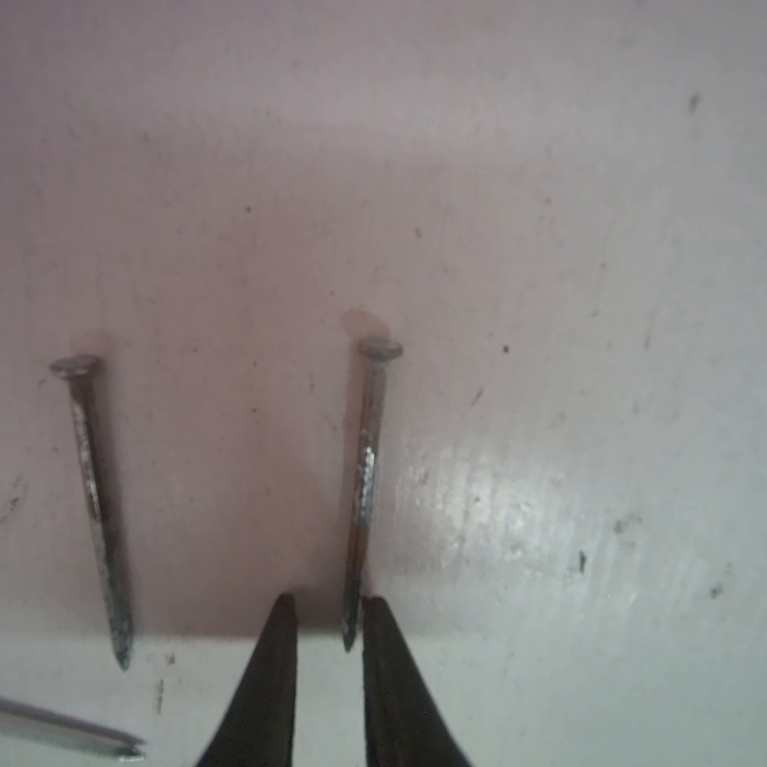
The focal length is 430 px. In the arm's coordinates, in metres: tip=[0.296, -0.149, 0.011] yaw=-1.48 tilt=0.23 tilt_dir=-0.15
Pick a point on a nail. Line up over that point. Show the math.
Nail: pixel (378, 349)
Where the gripper would land: (326, 613)
Offset right in the image ≈ 0.009 m
Offset up in the image ≈ 0.057 m
Image right, in the arm's axes = (cos(yaw), sin(yaw)) = (cos(-1.48), sin(-1.48)) = (0.091, -0.996)
Image up, in the arm's axes = (-sin(yaw), cos(yaw)) = (0.996, 0.091)
Move = offset right * image right + offset up * image up = 0.009 * (0.091, -0.996) + 0.057 * (0.996, 0.091) = (0.058, -0.004) m
Goal = tip + move = (0.296, -0.149) + (0.058, -0.004) = (0.354, -0.153) m
Distance to move = sqrt(0.058^2 + (-0.004)^2) = 0.058 m
Lined up before moving (within 0.02 m)? 0.058 >= 0.02, so no
